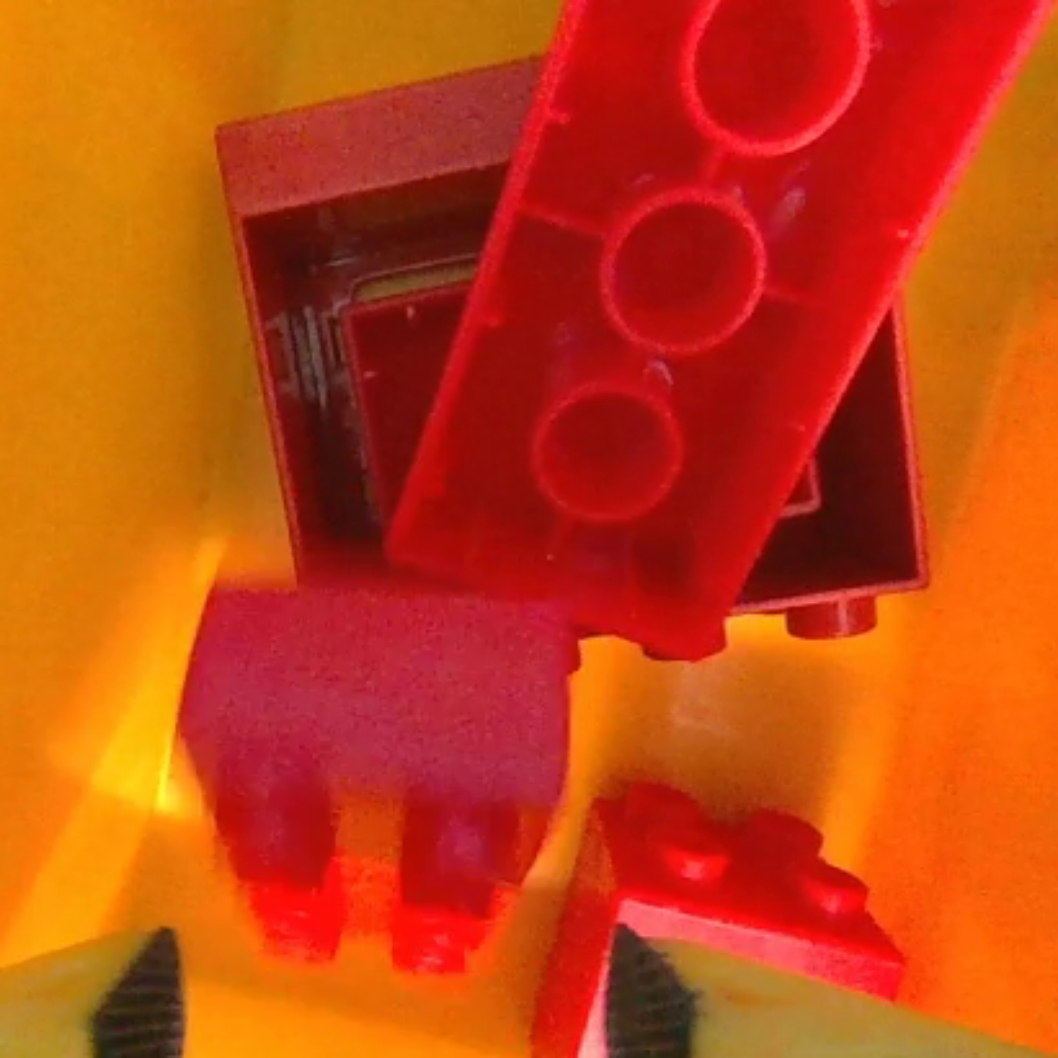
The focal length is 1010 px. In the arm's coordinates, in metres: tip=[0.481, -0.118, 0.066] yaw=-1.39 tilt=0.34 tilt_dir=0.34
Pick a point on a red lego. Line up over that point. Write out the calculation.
Red lego: at (785, 181)
Going straight down, the gripper lands at: (418, 811)
Gap right in the picture ~ 0.033 m
Gap up in the picture ~ 0.071 m
Picture right, in the arm's axes = (cos(yaw), sin(yaw)) = (cos(-1.39), sin(-1.39)) = (0.180, -0.984)
Picture up, in the arm's axes = (-sin(yaw), cos(yaw)) = (0.984, 0.180)
Move = gap right * picture right + gap up * picture up = 0.033 * (0.180, -0.984) + 0.071 * (0.984, 0.180) = (0.076, -0.020) m
New position = tip + move = (0.481, -0.118) + (0.076, -0.020) = (0.557, -0.138) m
Distance to move = sqrt(0.076**2 + (-0.020)**2) = 0.079 m
Lined up before the move (within 0.02 m)? 0.079 >= 0.02, so no
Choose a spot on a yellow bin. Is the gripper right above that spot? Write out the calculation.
Yellow bin: at (11, 463)
Going straight down, the gripper lands at: (418, 811)
Gap right in the picture ~ -0.030 m
Gap up in the picture ~ 0.048 m
Picture right, in the arm's axes = (cos(yaw), sin(yaw)) = (cos(-1.39), sin(-1.39)) = (0.180, -0.984)
Picture up, in the arm's axes = (-sin(yaw), cos(yaw)) = (0.984, 0.180)
Move = gap right * picture right + gap up * picture up = -0.030 * (0.180, -0.984) + 0.048 * (0.984, 0.180) = (0.042, 0.038) m
New position = tip + move = (0.481, -0.118) + (0.042, 0.038) = (0.523, -0.080) m
Distance to move = sqrt(0.042**2 + 0.038**2) = 0.057 m
Lined up (within 0.02 m)? 0.057 >= 0.02, so no
